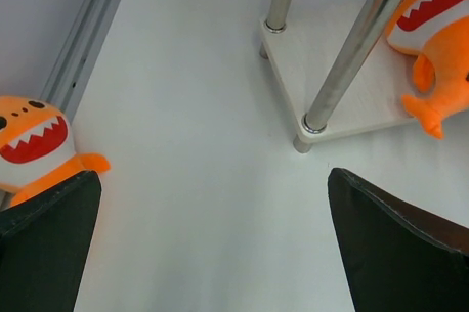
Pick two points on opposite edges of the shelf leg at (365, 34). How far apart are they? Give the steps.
Real span ≈ 2.3 cm
Edge pixels: (352, 27), (376, 41)
Span in pixels = sqrt((376 - 352)^2 + (41 - 27)^2) = 28 px
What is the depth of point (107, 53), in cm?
60.0
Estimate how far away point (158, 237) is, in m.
0.477
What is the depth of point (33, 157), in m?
0.433
